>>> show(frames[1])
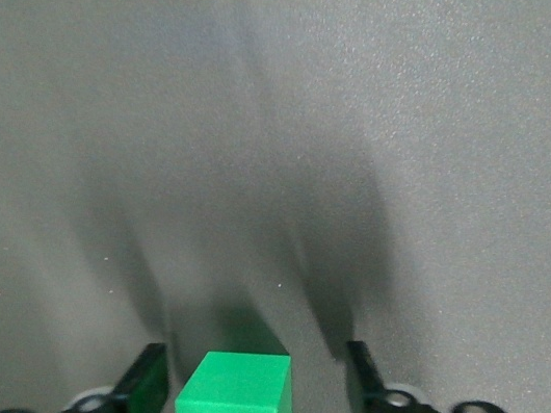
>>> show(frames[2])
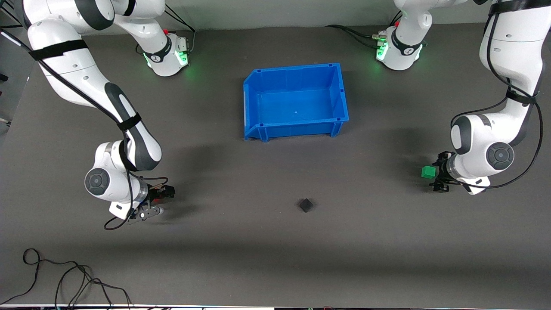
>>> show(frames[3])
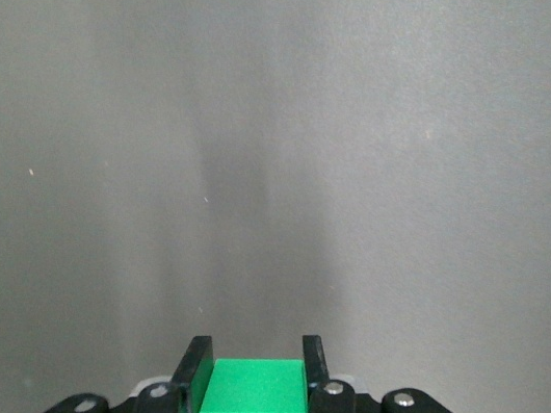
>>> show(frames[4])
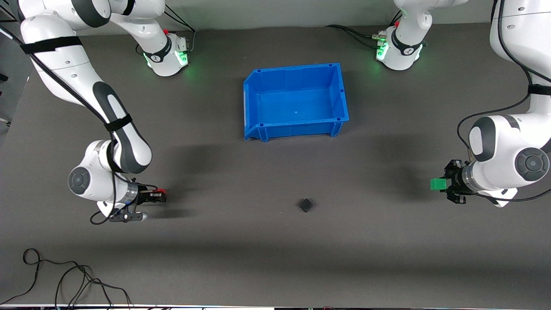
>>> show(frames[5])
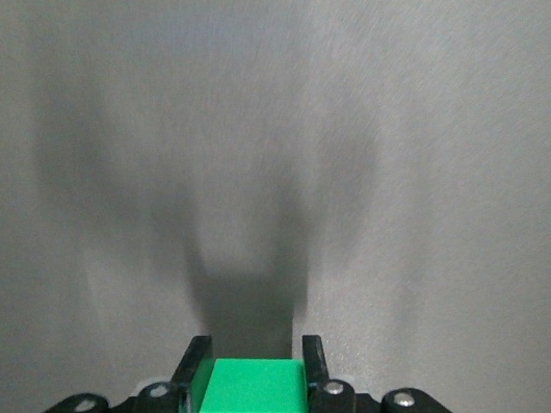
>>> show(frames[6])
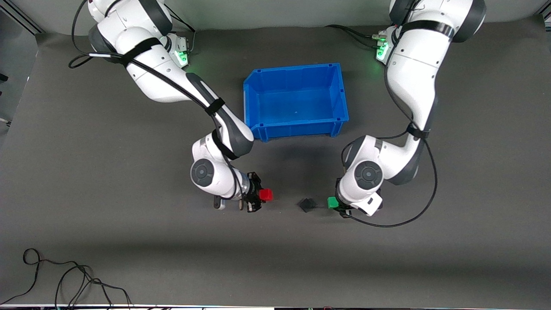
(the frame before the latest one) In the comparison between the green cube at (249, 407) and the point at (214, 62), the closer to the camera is the green cube at (249, 407).
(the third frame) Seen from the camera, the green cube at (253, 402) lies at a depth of 123 millimeters.
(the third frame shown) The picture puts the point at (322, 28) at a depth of 246 millimeters.
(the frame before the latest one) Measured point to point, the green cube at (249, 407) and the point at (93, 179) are 113 millimeters apart.
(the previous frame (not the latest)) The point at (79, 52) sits 164 millimeters from the camera.
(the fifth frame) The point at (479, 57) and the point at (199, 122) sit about 116 millimeters from each other.
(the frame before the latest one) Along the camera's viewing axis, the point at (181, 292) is 180 millimeters out.
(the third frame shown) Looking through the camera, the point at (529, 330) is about 247 millimeters away.
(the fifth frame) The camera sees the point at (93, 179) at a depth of 173 millimeters.
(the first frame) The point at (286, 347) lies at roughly 155 millimeters from the camera.
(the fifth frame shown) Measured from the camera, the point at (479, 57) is 161 millimeters away.
